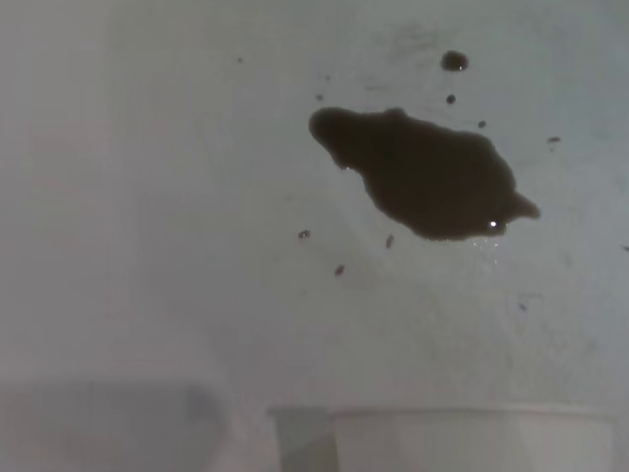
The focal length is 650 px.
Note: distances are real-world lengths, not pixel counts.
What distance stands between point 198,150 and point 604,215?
0.161 metres

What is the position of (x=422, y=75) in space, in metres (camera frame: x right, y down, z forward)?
(0.045, -0.068, 0.278)

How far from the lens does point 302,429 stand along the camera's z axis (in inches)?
8.33

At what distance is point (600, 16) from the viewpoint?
30.5 centimetres

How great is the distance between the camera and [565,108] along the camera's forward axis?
281 millimetres

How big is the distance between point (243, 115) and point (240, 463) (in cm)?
13.1

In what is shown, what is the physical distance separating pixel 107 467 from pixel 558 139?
211mm

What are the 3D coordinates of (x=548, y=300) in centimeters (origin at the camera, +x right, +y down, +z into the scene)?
(8.6, 2.4, 24.3)

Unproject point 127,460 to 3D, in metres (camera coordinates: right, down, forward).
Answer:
(-0.058, 0.069, 0.201)

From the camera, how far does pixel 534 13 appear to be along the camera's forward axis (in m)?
0.301

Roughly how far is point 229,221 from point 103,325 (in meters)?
0.057

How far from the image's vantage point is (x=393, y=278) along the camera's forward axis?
0.781 feet

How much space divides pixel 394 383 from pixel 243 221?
79 millimetres

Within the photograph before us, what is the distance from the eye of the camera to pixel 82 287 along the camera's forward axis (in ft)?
0.724

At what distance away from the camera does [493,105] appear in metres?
0.276

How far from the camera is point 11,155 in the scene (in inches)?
9.30

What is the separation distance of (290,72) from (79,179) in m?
0.095

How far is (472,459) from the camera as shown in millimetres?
216
